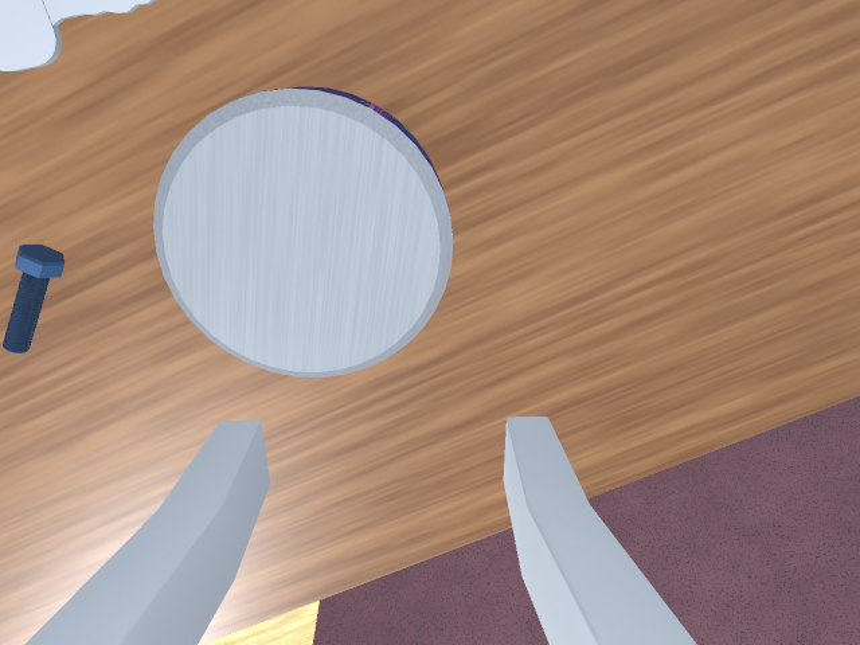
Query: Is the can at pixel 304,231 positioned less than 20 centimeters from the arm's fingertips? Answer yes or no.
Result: Yes.
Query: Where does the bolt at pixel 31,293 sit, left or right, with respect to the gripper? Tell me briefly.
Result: My answer: left.
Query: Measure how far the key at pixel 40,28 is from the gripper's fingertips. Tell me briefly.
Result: Around 15.6 centimeters to the key at pixel 40,28.
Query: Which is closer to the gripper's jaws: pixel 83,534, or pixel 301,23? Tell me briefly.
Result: Closer one's pixel 301,23.
